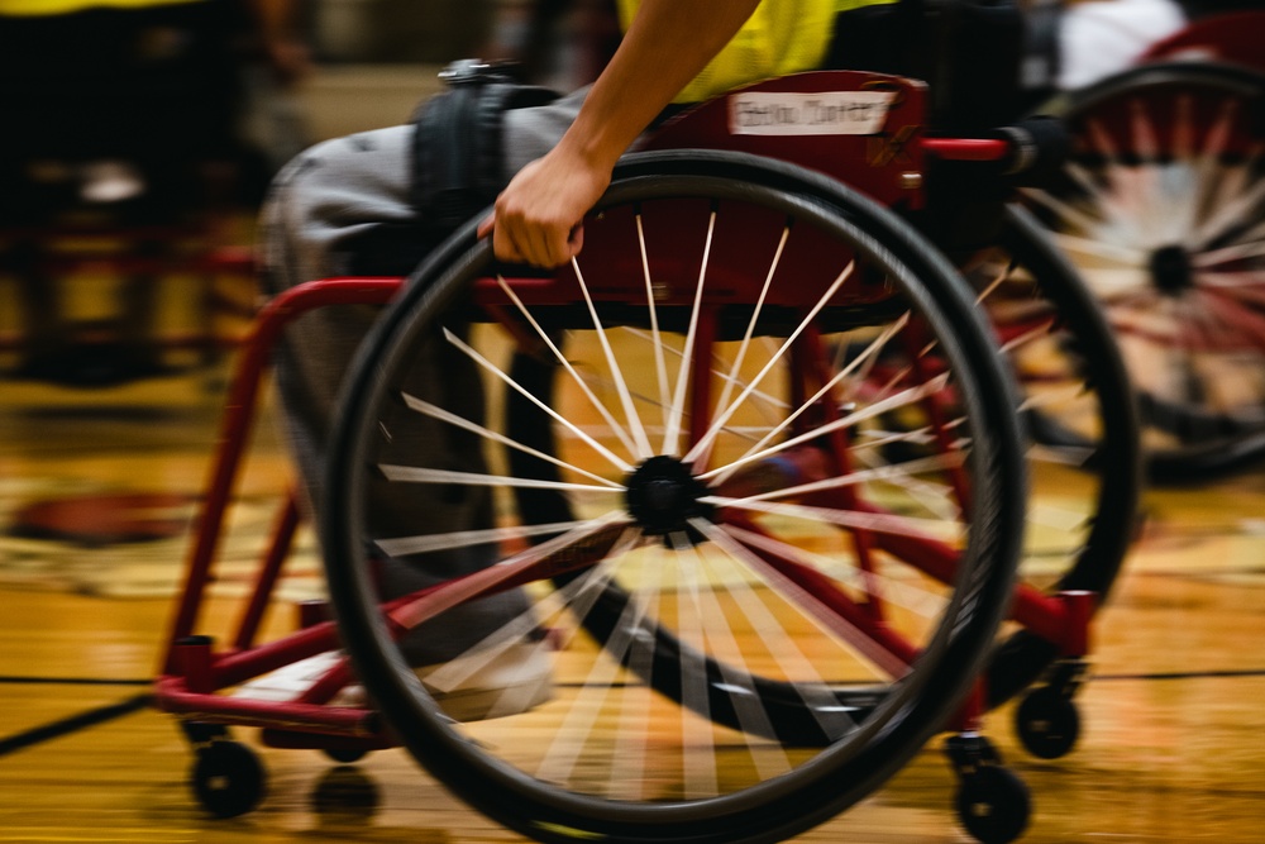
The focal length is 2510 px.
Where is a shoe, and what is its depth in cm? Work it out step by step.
Location: (443, 683)
Edges: (238, 686), (552, 681)
Size in the image = √((552 - 238)² + (686 - 681)²) = 314 px
Real size ≈ 30.4 cm
Depth = focal length × real size / size in the image = 2510 × 30.4 / 314 = 243.0 cm
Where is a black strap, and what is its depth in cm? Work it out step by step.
Location: (464, 143)
Edges: (429, 228), (496, 70)
Size in the image = √((496 - 429)² + (228 - 70)²) = 172 px
Real size ≈ 15.7 cm
Depth = focal length × real size / size in the image = 2510 × 15.7 / 172 = 229.1 cm
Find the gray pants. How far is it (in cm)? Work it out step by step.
Location: (333, 334)
Edges: (358, 137), (414, 663)
Size in the image = √((414 - 358)² + (663 - 137)²) = 529 px
Real size ≈ 49.7 cm
Depth = focal length × real size / size in the image = 2510 × 49.7 / 529 = 235.8 cm
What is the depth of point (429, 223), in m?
2.312
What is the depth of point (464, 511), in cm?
241.7
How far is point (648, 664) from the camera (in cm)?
267.2
